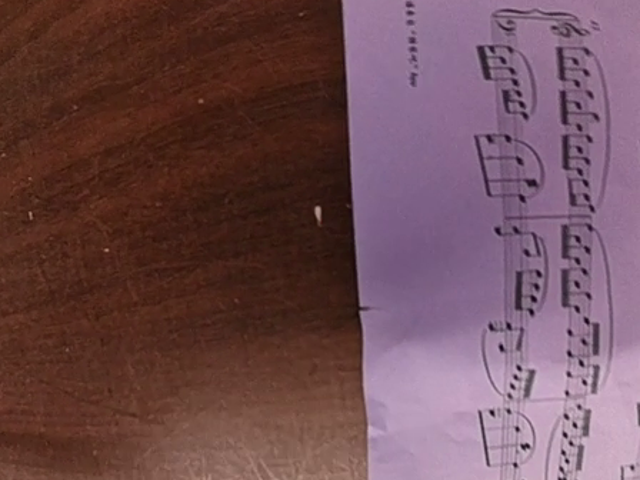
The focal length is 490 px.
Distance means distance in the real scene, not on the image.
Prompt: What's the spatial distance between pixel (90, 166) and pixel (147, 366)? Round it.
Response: 3 inches

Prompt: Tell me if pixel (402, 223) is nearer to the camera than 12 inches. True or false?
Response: true

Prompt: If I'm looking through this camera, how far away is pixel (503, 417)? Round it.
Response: 5 inches

